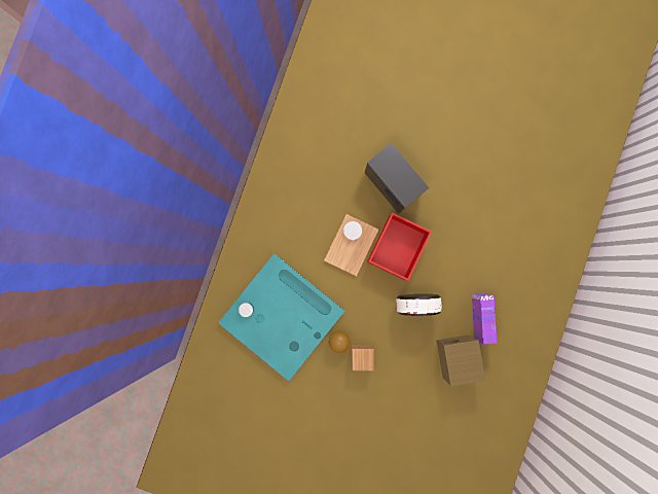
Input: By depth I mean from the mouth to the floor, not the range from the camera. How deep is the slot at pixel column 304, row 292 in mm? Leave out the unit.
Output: 13
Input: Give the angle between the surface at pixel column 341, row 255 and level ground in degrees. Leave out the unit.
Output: 0
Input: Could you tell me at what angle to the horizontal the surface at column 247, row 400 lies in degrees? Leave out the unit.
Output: 0
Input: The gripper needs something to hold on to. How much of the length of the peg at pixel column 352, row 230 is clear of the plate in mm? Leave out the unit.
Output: 12
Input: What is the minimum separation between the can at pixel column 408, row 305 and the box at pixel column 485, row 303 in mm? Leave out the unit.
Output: 74
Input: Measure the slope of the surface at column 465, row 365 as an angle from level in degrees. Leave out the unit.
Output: 0
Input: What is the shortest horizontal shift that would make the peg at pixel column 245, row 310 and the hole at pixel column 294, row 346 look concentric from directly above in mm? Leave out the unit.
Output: 121
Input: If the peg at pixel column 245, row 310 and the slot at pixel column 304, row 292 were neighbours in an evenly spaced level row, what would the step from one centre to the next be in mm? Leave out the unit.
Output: 122
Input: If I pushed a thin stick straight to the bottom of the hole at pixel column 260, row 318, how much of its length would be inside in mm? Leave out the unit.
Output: 5
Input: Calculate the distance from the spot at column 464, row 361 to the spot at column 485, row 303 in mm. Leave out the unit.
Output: 118
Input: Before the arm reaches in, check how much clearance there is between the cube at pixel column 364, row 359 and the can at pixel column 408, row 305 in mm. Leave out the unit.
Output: 84
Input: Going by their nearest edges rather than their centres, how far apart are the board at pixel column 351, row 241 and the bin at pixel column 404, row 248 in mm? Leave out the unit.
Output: 7
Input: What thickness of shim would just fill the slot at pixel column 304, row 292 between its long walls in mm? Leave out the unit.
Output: 25
